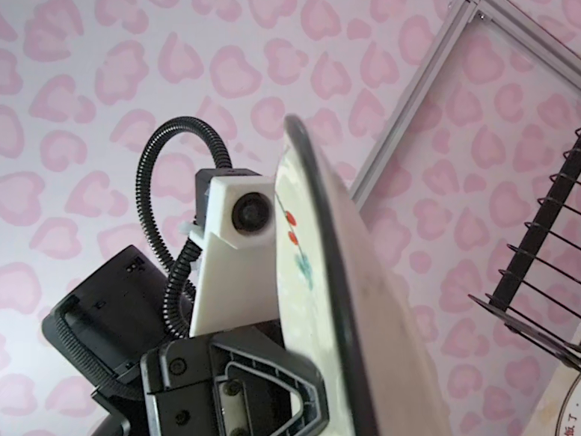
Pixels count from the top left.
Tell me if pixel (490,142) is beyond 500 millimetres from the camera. yes
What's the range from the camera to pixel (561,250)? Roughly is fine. 756 millimetres
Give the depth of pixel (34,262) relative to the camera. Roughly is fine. 837 millimetres
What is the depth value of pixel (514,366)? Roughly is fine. 768 millimetres
